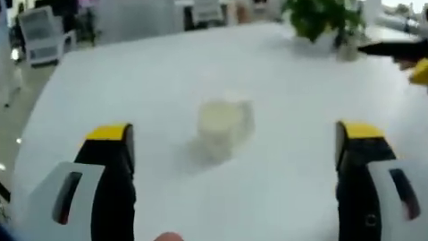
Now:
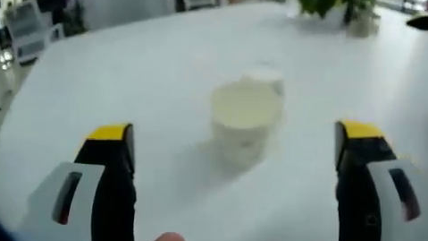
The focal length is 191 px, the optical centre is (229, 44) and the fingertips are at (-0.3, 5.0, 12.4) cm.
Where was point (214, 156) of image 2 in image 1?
[205, 159]
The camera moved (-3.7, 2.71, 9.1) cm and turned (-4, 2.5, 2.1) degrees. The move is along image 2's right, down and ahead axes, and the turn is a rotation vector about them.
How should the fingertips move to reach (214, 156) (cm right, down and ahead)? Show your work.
In image 1: (205, 159)
Lens distortion: too large to triangulate
Estimated depth ≈ 20.2 cm
Right of the camera ≈ -1.9 cm
Down from the camera ≈ 13.6 cm
From the fingertips = (right, down, depth) - fingertips = (-1.9, 13.6, 20.2) - (-0.3, 5.0, 12.4) = (-1.6, 8.6, 7.8) cm
Between the fingers? no
